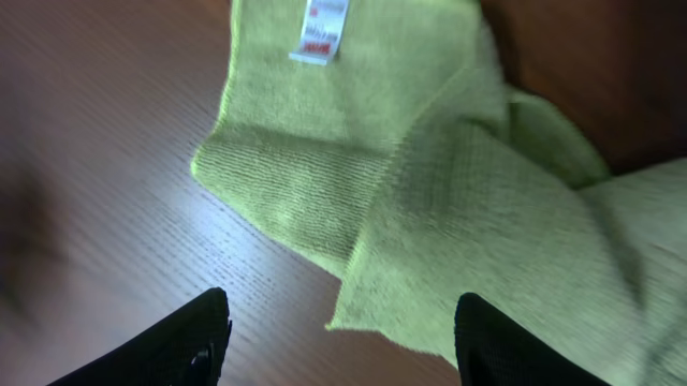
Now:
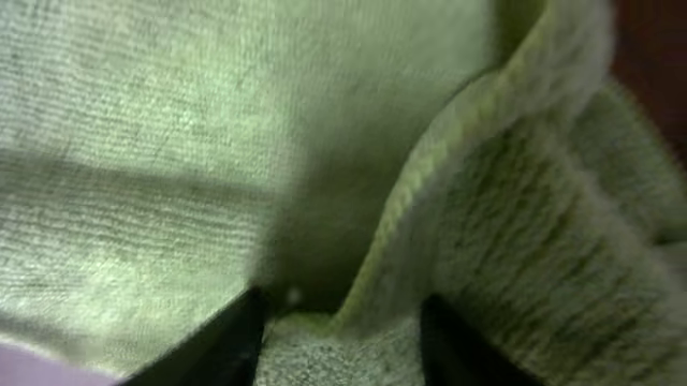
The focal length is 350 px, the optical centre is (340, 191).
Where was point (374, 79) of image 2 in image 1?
[432, 96]
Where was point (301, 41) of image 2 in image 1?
[398, 78]
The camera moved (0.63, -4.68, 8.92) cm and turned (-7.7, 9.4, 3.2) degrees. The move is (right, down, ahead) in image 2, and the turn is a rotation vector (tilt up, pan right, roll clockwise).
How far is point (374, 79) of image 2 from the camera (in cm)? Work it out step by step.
Match in image 1: (432, 96)
Lens distortion: small
With the camera's turn undone = (432, 96) rotated by (7.7, -9.4, -3.2) degrees = (369, 43)
Parallax in y = 43 - 79 = -36 px
Pixels from centre = 43 - 191 = -148 px
Depth = (focal length * move down - pixels from centre * move ahead) / parallax = (350 * (-4.68) - (-148) * 8.92) / (-36) = (-1638 - (-1320.16)) / (-36) = -317.84 / (-36) = 8.8 cm
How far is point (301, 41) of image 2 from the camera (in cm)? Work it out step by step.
Match in image 1: (398, 78)
Lens distortion: small
With the camera's turn undone = (398, 78) rotated by (7.7, -9.4, -3.2) degrees = (334, 23)
Parallax in x = 334 - 301 = 33 px
Pixels from centre = 334 - 340 = -6 px
Depth = (focal length * move right - pixels from centre * move ahead) / parallax = (350 * 0.63 - (-6) * 8.92) / 33 = (220.5 - (-53.52)) / 33 = 274.02 / 33 = 8.3 cm
